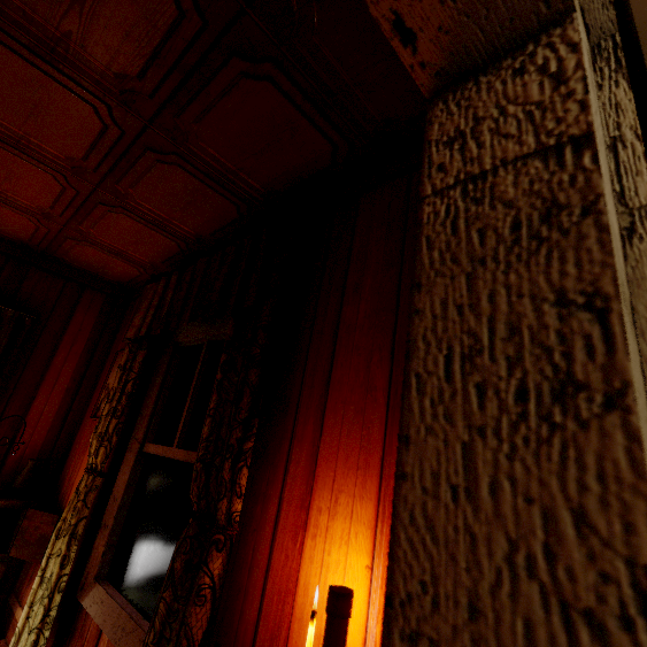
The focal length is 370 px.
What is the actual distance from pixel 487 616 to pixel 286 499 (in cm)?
123

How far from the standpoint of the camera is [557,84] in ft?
1.48

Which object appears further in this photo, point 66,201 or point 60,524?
point 66,201

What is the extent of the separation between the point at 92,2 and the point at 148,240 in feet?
5.80

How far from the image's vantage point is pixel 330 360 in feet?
5.07

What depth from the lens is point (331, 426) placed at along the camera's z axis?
141cm

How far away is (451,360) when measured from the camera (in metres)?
0.42

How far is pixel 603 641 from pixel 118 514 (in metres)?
2.69

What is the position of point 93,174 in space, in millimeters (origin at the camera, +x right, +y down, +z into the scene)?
(-1400, -918, 2294)

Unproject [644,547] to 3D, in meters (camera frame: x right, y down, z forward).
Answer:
(0.23, 0.16, 0.26)

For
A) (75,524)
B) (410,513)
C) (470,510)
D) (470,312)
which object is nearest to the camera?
(470,510)

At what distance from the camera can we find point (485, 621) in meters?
0.31

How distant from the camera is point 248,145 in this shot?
6.08ft

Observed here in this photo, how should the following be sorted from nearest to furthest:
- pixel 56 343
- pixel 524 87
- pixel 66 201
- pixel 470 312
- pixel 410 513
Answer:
pixel 410 513
pixel 470 312
pixel 524 87
pixel 66 201
pixel 56 343

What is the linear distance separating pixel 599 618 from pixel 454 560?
111mm

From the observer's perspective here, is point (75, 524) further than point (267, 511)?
Yes

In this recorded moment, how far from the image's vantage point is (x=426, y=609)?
0.34 metres

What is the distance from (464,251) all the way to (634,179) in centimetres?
27

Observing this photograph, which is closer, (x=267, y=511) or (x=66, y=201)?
(x=267, y=511)

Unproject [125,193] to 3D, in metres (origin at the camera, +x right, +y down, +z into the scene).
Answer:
(-1.27, -0.85, 2.42)

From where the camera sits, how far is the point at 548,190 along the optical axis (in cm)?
41

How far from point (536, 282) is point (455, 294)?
0.09m

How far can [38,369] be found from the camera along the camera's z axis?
346 cm
